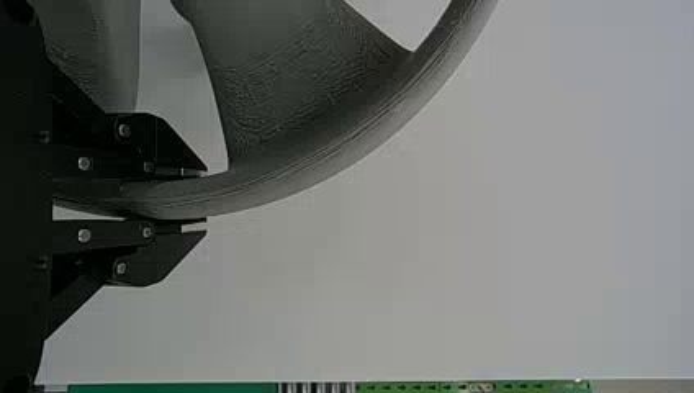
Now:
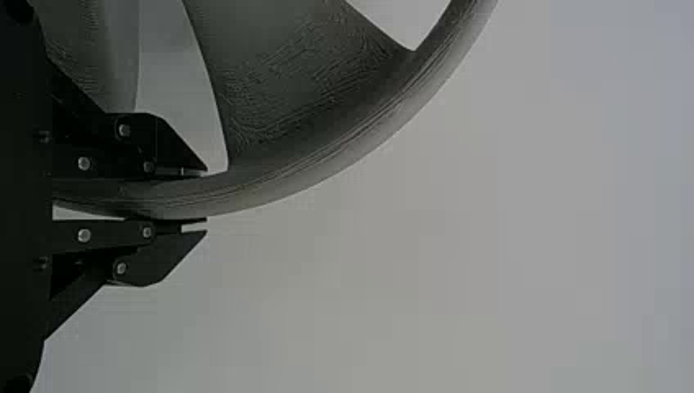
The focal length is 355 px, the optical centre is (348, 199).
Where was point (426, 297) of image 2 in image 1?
[415, 284]
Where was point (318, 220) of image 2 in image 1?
[320, 219]
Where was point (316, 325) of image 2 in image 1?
[320, 309]
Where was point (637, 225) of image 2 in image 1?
[604, 219]
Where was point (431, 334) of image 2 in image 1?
[420, 318]
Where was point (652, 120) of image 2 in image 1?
[615, 125]
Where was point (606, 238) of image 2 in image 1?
[576, 231]
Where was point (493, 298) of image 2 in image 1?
[475, 286]
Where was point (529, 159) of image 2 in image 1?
[504, 162]
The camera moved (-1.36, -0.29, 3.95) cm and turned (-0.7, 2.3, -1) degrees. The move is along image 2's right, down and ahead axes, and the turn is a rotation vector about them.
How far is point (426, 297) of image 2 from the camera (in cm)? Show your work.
Match in image 1: (415, 284)
Lens distortion: small
Without the rotation = (415, 284) rotated by (0.7, -2.3, 1) degrees = (399, 280)
Parallax in x = 399 - 426 = -27 px
Pixels from centre = 399 - 348 = 51 px
Depth = (focal length × move right - pixels from centre × move ahead) / parallax = (355 × (-1.36) - 51 × 3.95) / (-27) = (-482.8 - 201.45) / (-27) = -684.25 / (-27) = 25.3 cm
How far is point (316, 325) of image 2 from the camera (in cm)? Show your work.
Match in image 1: (320, 309)
Lens distortion: small
Without the rotation = (320, 309) rotated by (0.7, -2.3, 1) degrees = (304, 304)
Parallax in y = 304 - 325 = -21 px
Pixels from centre = 304 - 199 = 105 px
Depth = (focal length × move down - pixels from centre × move ahead) / parallax = (355 × (-0.29) - 105 × 3.95) / (-21) = (-102.95 - 414.75) / (-21) = -517.7 / (-21) = 24.7 cm
